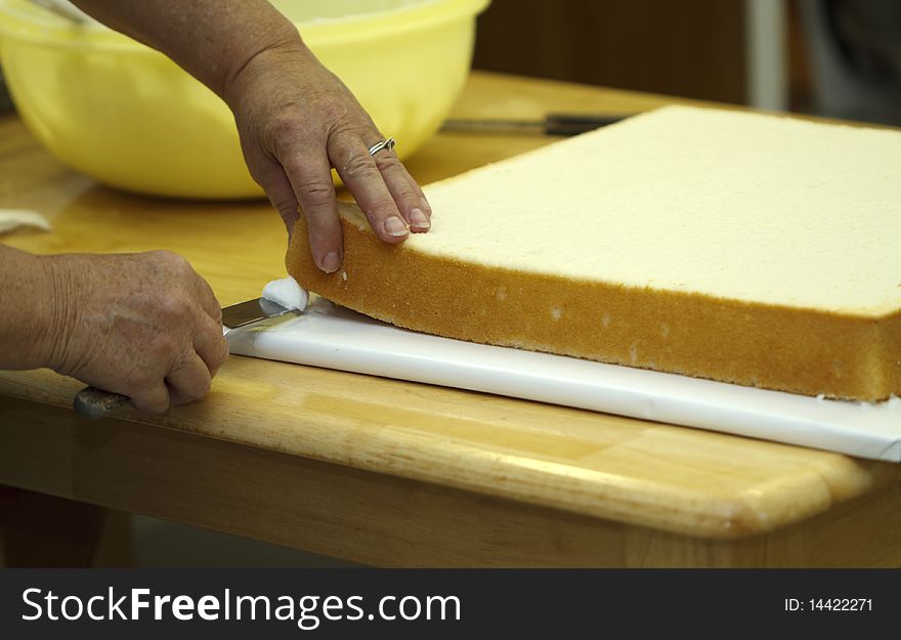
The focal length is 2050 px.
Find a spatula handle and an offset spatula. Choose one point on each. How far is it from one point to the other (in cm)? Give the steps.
Spatula handle: at (96, 402), depth ≈ 127.8 cm
Offset spatula: at (230, 323), depth ≈ 138.5 cm
Difference in the image plane ≈ 8.8 cm
Depth difference = 138.5 - 127.8 = 10.7 cm
Distance = sqrt(difference in the image plane^2 + depth difference^2) = sqrt(8.8^2 + 10.7^2) = 13.9 cm
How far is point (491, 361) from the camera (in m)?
1.304
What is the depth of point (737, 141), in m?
1.595
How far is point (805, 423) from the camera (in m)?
1.197
